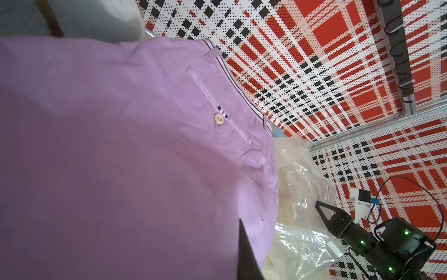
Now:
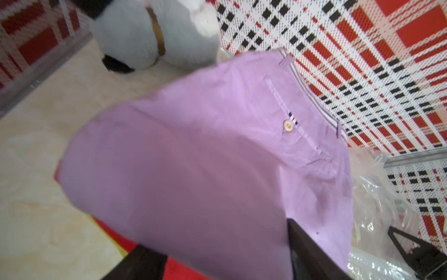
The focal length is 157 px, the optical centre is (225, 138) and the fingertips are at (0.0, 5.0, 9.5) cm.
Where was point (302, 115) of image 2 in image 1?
[231, 108]
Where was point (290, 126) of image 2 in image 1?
[221, 119]
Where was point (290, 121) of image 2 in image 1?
[220, 114]
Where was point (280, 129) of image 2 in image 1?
[211, 122]
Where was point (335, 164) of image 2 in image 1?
[263, 152]
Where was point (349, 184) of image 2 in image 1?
[275, 170]
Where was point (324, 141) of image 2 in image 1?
[253, 132]
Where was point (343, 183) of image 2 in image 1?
[270, 169]
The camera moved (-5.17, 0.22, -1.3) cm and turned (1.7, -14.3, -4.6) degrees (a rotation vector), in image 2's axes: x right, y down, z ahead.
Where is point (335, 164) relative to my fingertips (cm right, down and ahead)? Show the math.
Match in image 1: (263, 152)
Lens distortion: small
With the camera's turn undone = (263, 152) rotated by (-1.7, 14.3, 4.6) degrees = (307, 163)
Disparity in x = 307 - 335 = -28 px
Pixels from centre = 307 - 225 = 82 px
Depth = (focal length · move right - pixels from centre · move ahead) / disparity = (157 · (-5.17) - 82 · (-1.3)) / (-28) = (-811.69 - (-106.6)) / (-28) = -705.09 / (-28) = 25.2 cm
Right of the camera ≈ 17.6 cm
Down from the camera ≈ 3.9 cm
From the fingertips = (right, down, depth) - fingertips = (17.6, 3.9, 25.2) - (0.0, 5.0, 9.5) = (17.6, -1.1, 15.7) cm
Between the fingers? no
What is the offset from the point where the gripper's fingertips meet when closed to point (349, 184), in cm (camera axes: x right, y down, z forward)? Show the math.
Match in image 1: (275, 170)
Lens distortion: small
With the camera's turn undone = (275, 170) rotated by (-1.7, 14.3, 4.6) degrees = (320, 185)
Disparity in x = 320 - 349 = -29 px
Pixels from centre = 320 - 225 = 95 px
Depth = (focal length · move right - pixels from centre · move ahead) / disparity = (157 · (-5.17) - 95 · (-1.3)) / (-29) = (-811.69 - (-123.5)) / (-29) = -688.19 / (-29) = 23.7 cm
Right of the camera ≈ 18.7 cm
Down from the camera ≈ 6.6 cm
From the fingertips = (right, down, depth) - fingertips = (18.7, 6.6, 23.7) - (0.0, 5.0, 9.5) = (18.7, 1.6, 14.2) cm
Between the fingers? no
